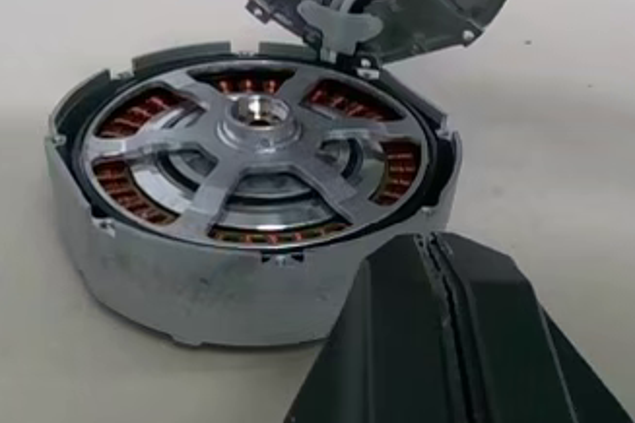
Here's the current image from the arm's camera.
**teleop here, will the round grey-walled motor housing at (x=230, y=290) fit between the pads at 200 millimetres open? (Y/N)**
Y.

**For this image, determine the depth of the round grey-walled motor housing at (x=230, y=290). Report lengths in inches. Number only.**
5.8

